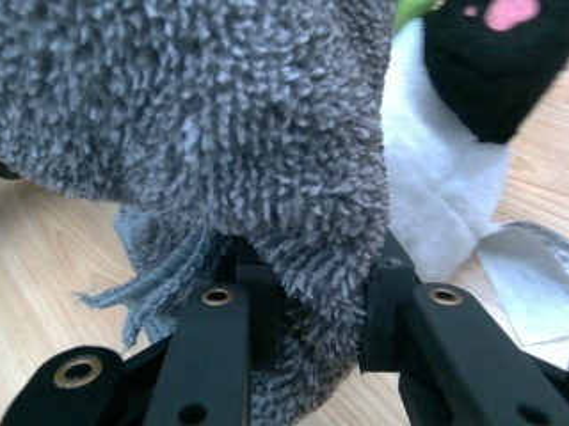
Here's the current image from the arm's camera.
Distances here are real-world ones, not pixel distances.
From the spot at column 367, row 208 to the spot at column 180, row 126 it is 4cm.
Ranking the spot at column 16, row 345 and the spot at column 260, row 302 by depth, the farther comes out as the spot at column 16, row 345.
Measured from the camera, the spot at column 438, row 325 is 6cm away.
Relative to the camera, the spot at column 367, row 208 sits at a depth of 7cm.
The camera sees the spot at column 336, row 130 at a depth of 7cm.
